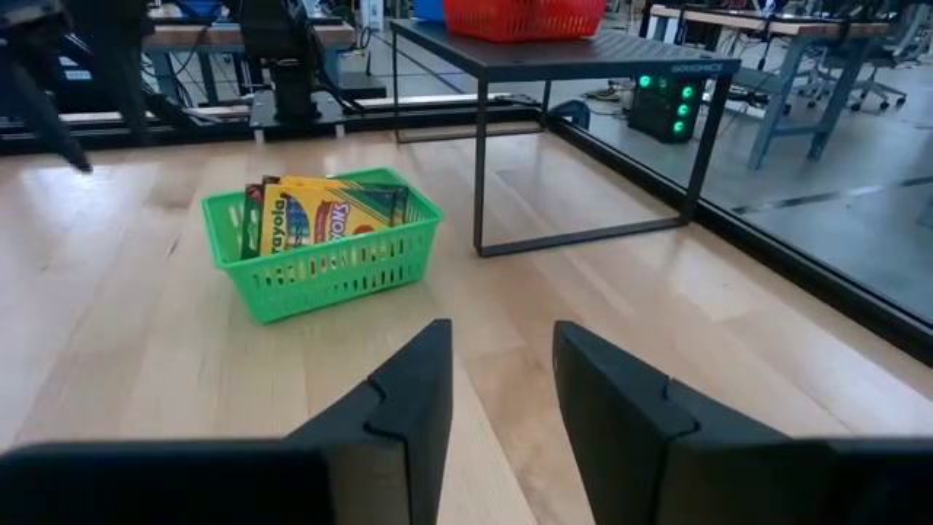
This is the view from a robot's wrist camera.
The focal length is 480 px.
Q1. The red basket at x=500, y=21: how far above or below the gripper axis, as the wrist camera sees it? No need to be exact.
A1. 11 cm up

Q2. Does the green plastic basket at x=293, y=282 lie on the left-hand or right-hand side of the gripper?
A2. left

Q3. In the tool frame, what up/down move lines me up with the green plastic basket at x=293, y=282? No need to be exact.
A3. 7 cm down

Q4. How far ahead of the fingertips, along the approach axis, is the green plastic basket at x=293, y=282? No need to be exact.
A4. 19 cm

